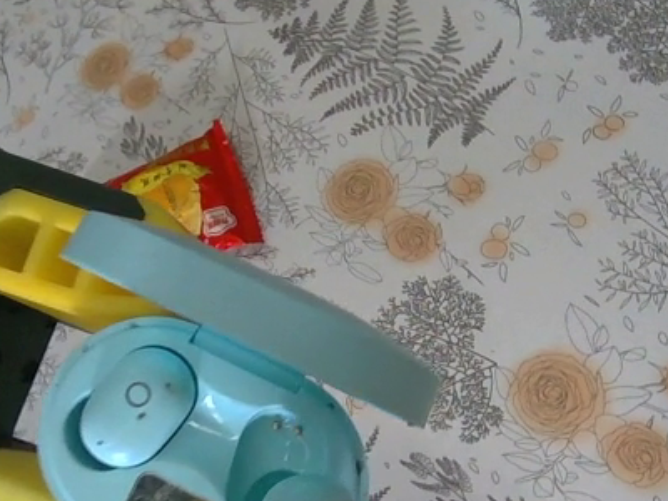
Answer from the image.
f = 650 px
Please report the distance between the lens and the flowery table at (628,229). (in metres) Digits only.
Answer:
0.324
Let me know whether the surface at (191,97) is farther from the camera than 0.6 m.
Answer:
no
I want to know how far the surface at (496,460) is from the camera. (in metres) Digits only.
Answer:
0.294
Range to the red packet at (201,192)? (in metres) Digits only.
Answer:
0.369
